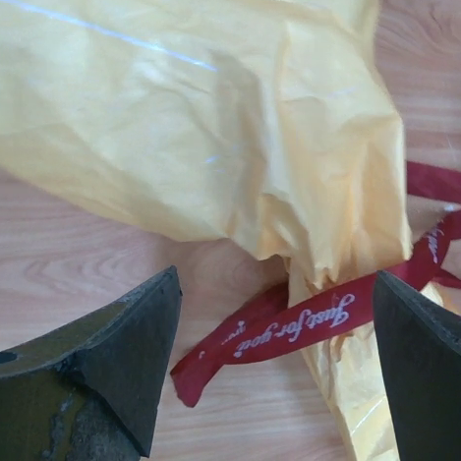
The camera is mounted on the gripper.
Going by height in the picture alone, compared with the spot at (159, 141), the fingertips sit lower.
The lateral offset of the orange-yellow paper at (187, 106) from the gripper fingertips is 1.5 inches to the left.
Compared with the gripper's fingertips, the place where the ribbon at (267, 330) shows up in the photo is lower.
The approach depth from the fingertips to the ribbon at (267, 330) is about 0.9 inches.
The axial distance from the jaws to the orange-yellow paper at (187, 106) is 3.0 inches.
